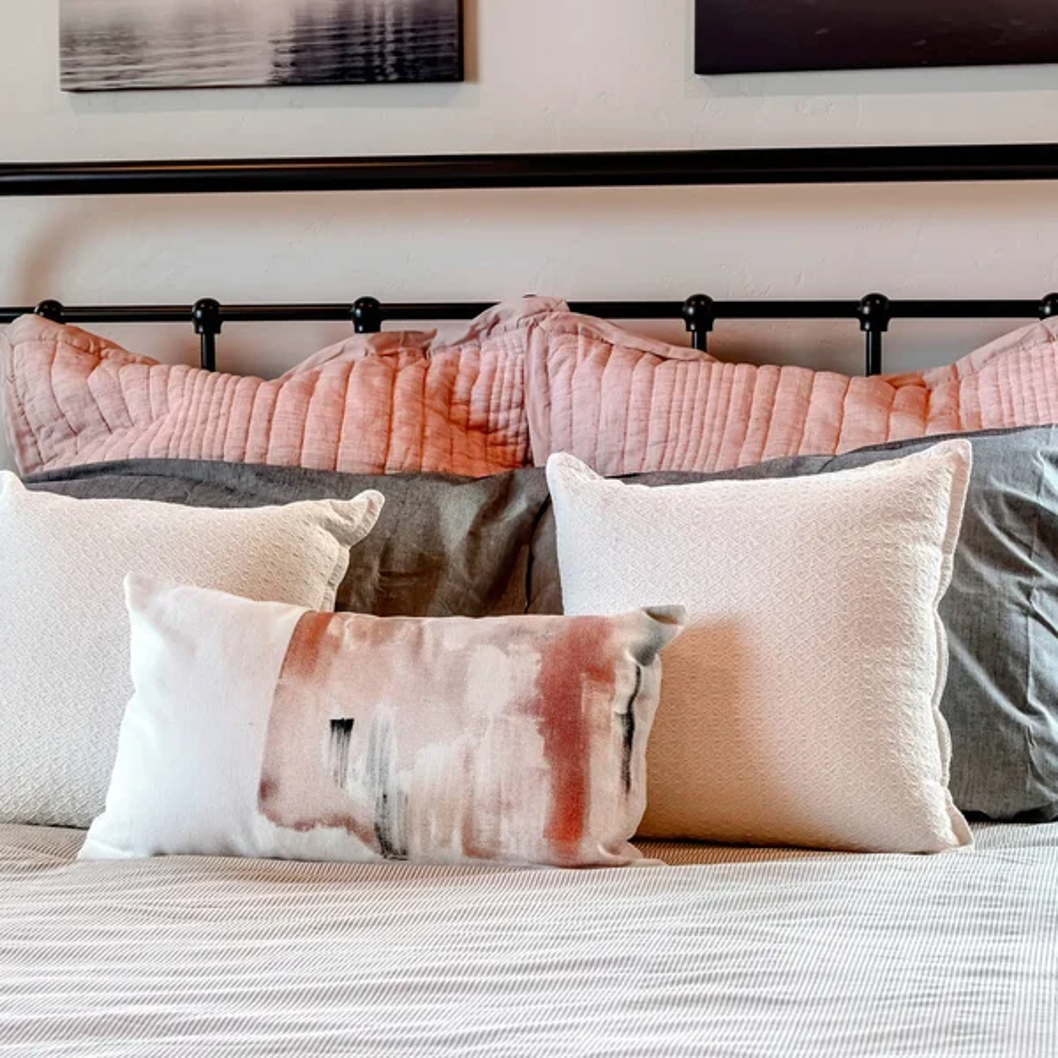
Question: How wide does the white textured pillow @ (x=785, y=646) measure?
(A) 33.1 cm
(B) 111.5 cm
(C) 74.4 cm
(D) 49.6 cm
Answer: D

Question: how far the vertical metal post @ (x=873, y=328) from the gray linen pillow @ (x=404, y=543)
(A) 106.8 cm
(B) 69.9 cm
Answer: B

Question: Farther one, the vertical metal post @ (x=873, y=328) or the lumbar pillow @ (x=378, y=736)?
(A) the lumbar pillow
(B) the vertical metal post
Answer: B

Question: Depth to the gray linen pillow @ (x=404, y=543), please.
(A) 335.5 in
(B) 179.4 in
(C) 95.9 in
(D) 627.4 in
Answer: C

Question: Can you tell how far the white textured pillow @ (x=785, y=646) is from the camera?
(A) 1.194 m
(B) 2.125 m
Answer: B

